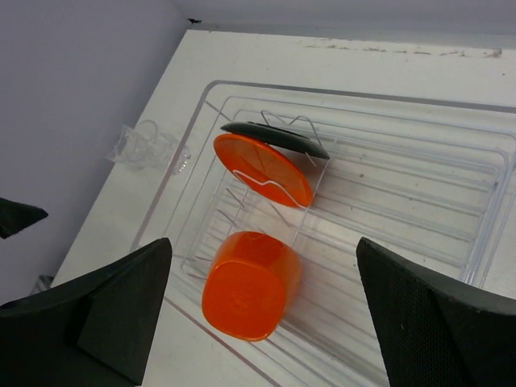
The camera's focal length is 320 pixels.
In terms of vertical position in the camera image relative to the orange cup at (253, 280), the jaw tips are further up.
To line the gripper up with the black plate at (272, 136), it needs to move 11 mm to the right.
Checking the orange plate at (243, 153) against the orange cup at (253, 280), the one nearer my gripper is the orange cup.
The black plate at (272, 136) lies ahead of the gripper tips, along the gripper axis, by 203 mm.
